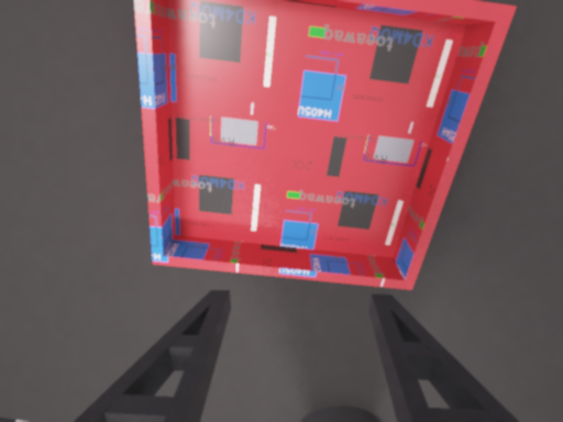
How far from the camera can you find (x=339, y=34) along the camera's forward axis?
0.605 feet

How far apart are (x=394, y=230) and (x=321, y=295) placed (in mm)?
80

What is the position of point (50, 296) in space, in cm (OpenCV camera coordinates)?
(-19.3, 7.1, 27.5)

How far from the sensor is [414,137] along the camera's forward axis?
0.21m

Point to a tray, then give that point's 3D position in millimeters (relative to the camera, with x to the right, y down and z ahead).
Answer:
(308,130), at (17, -51, 208)

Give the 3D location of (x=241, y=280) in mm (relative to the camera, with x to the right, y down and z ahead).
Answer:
(-32, 56, 265)

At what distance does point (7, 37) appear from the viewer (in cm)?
19.0

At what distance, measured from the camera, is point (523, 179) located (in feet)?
0.74

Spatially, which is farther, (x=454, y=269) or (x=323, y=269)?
(x=454, y=269)

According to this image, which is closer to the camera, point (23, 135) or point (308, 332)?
point (23, 135)

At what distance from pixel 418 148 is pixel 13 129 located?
0.860 ft

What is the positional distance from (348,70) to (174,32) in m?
0.10

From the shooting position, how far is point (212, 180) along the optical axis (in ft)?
0.73

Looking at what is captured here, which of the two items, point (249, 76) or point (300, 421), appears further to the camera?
point (300, 421)

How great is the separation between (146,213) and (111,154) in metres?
0.05

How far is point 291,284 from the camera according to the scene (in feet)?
0.87

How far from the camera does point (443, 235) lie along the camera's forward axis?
0.24 m

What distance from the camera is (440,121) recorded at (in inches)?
7.87
